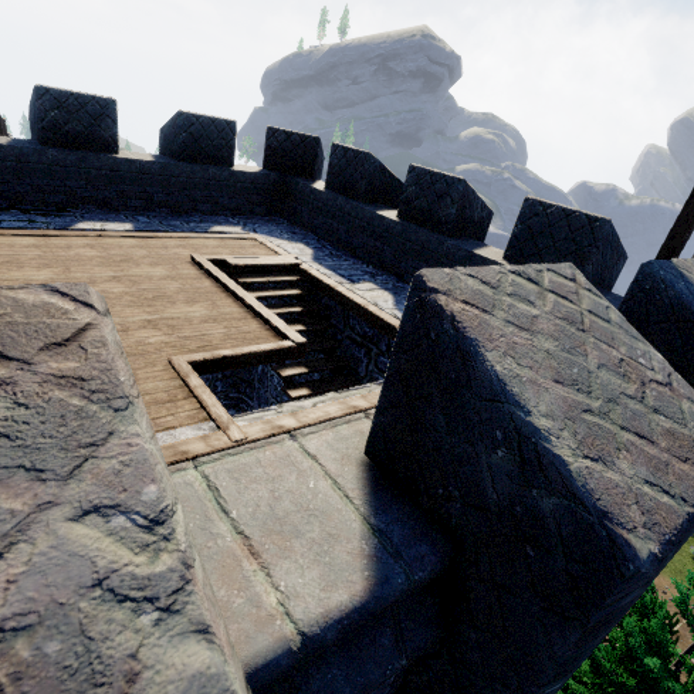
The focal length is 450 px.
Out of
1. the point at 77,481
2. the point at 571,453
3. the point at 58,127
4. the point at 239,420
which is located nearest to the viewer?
the point at 77,481

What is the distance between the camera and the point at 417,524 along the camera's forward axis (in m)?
1.97

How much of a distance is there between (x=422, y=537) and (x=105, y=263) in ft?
21.7

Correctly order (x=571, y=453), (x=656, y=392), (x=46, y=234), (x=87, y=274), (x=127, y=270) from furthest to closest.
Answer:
(x=46, y=234) > (x=127, y=270) > (x=87, y=274) > (x=656, y=392) > (x=571, y=453)

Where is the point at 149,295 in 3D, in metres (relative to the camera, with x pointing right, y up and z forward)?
(-2.65, 0.67, 6.08)

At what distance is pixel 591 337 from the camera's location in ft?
7.29

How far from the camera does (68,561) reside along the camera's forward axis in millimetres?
744

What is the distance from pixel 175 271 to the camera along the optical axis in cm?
707

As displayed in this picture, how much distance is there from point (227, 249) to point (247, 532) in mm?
7632

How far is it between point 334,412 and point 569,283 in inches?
98.2

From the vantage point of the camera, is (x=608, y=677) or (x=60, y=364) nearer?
(x=60, y=364)

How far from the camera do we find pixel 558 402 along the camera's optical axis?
5.69 ft

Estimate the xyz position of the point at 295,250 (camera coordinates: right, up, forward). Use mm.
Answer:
(-1064, 1963, 9521)

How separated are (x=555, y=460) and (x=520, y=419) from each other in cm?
18

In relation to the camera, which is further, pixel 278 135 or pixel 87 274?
pixel 278 135

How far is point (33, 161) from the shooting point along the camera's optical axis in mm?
8393

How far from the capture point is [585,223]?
6.60 m

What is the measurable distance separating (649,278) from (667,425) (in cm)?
191

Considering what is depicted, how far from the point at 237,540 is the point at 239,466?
419mm

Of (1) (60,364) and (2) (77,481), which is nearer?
(2) (77,481)

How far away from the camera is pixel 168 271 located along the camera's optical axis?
7003 mm

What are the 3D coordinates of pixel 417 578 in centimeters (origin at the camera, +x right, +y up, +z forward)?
(28, -93, 176)

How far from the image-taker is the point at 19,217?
7.88m
